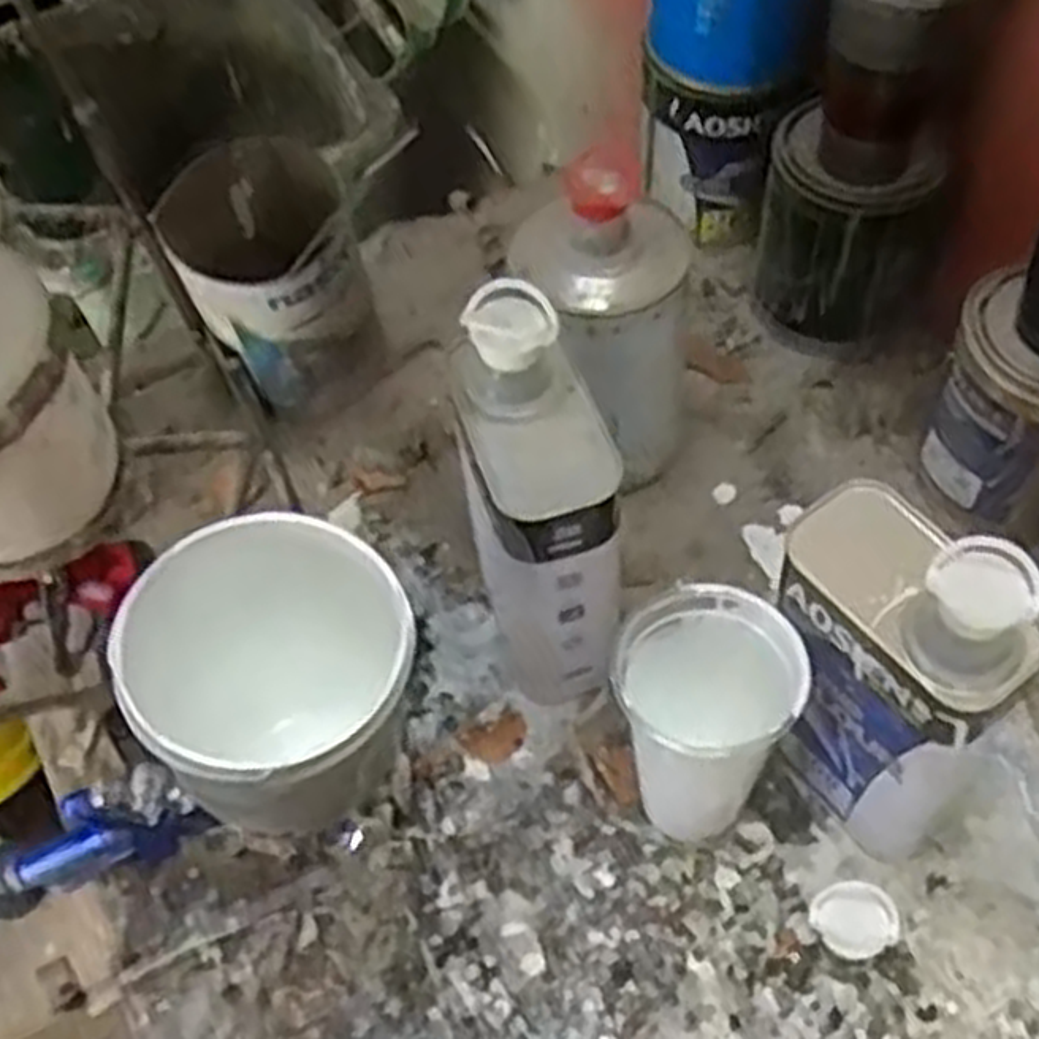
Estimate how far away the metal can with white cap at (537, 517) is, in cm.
62.8
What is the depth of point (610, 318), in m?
0.664
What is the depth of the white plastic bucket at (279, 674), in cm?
46.4
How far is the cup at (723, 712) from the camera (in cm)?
60.8
